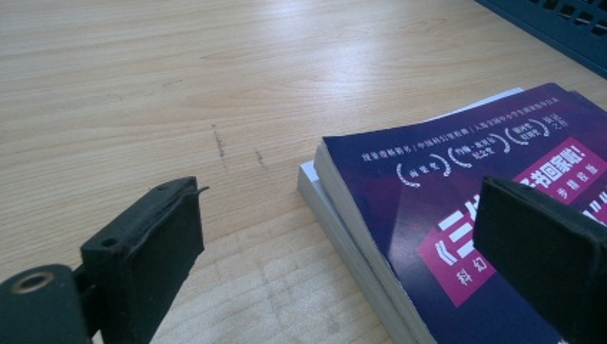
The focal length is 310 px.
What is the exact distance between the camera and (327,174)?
140mm

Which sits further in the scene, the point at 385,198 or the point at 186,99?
the point at 186,99

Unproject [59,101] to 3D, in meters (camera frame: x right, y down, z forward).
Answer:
(-0.166, -0.048, 0.209)

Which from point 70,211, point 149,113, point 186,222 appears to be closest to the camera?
point 186,222

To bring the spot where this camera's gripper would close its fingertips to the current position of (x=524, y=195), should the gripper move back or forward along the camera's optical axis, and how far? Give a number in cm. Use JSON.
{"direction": "back", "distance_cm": 3.6}

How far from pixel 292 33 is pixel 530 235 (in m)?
0.264

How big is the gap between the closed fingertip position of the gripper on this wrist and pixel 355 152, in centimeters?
3.5

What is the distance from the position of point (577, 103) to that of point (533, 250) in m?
0.196

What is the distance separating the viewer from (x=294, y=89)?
23.4 cm

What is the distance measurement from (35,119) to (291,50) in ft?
0.622

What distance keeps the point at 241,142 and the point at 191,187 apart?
115 millimetres

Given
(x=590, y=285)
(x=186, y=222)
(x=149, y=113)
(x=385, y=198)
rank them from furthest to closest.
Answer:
(x=149, y=113) → (x=385, y=198) → (x=186, y=222) → (x=590, y=285)

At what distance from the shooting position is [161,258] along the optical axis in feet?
0.224

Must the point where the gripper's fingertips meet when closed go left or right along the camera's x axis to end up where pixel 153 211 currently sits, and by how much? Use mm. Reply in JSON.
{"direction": "left", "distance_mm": 43}

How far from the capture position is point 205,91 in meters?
0.226

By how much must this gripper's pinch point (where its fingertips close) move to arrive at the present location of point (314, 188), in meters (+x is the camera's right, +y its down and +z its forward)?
(-0.004, 0.001, 0.043)

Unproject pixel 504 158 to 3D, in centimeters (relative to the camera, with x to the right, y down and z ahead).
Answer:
(10.5, -0.7, 16.1)

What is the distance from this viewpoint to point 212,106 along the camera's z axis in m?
0.216

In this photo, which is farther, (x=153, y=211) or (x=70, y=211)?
(x=70, y=211)

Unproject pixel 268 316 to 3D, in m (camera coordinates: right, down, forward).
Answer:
(-0.016, 0.063, 0.136)

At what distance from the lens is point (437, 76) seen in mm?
261

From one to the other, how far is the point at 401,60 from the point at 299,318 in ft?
0.748

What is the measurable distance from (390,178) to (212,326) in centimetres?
10.0

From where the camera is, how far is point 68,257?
14.6 centimetres

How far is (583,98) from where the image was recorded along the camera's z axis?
21.7 centimetres

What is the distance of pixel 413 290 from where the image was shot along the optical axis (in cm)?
10.9

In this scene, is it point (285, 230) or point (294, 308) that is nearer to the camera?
point (294, 308)
